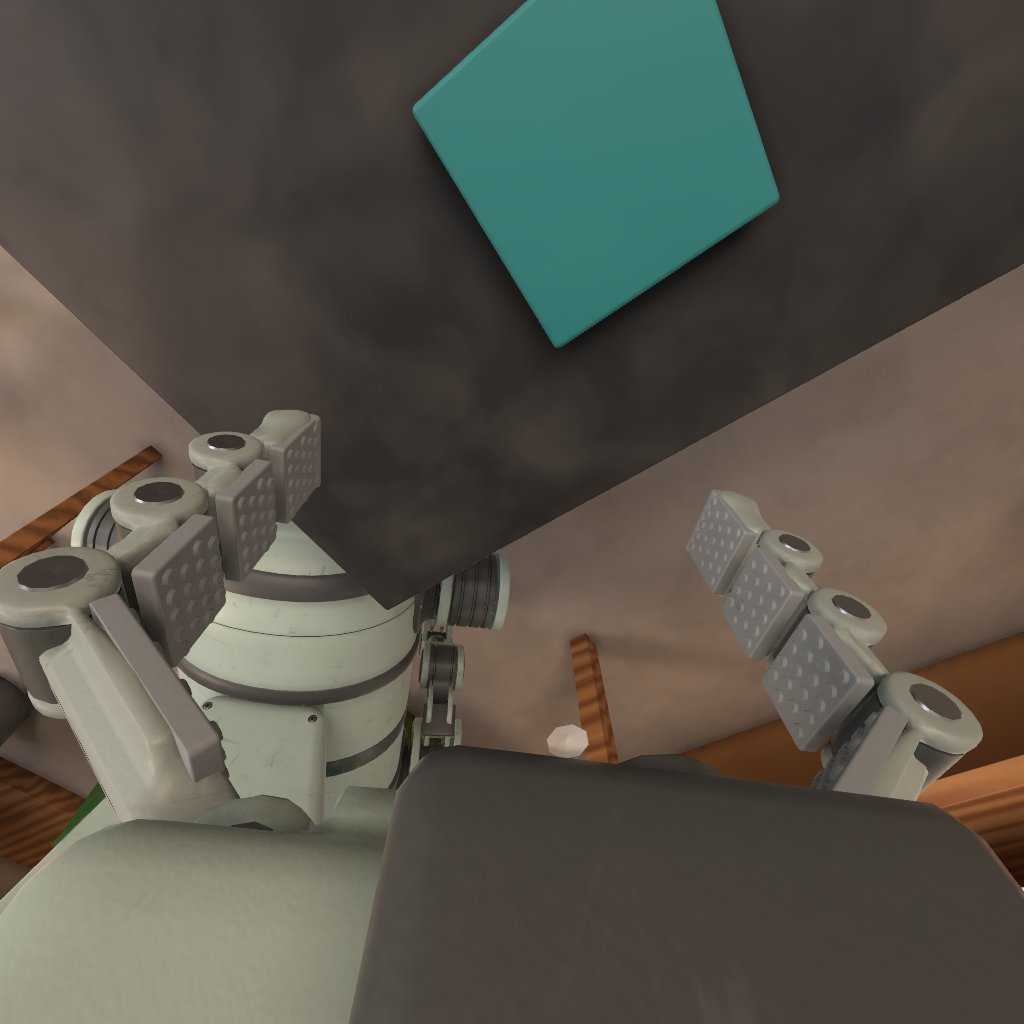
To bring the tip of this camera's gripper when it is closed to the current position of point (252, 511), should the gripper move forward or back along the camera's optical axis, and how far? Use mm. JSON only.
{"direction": "back", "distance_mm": 43}

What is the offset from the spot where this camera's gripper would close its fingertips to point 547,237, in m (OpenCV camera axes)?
(0.011, -0.084, 0.016)

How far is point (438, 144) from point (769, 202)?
4.24 inches

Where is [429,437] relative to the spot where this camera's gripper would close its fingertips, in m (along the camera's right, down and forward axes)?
(-0.038, -0.025, 0.068)

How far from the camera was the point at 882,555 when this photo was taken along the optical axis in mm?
1179

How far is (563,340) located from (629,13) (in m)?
0.089

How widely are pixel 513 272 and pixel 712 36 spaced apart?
3.26 inches

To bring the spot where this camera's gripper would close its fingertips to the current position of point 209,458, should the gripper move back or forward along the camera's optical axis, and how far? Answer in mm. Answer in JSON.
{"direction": "back", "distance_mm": 43}

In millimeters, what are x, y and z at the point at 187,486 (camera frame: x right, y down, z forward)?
(-63, -5, 96)

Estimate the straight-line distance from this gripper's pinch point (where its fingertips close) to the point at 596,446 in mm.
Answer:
82

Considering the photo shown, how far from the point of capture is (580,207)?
0.161m

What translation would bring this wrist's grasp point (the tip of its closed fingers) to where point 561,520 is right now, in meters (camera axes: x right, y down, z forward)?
(0.112, 0.028, 0.977)

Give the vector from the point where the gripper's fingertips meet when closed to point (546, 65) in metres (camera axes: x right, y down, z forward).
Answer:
(0.009, -0.122, -0.007)

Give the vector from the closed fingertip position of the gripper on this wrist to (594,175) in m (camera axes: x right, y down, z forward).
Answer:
(0.025, -0.099, 0.007)

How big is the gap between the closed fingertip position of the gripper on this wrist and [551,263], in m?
0.081

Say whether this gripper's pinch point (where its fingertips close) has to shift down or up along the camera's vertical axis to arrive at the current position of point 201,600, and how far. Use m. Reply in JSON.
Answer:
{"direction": "down", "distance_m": 0.025}

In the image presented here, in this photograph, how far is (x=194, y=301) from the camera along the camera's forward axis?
0.189 m

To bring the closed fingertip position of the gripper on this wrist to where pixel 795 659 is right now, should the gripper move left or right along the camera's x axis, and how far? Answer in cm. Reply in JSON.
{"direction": "right", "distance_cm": 5.9}

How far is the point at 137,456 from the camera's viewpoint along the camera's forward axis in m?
0.987

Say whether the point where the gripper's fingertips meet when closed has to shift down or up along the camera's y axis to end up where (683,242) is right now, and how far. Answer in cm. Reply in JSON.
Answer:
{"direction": "up", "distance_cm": 8.3}
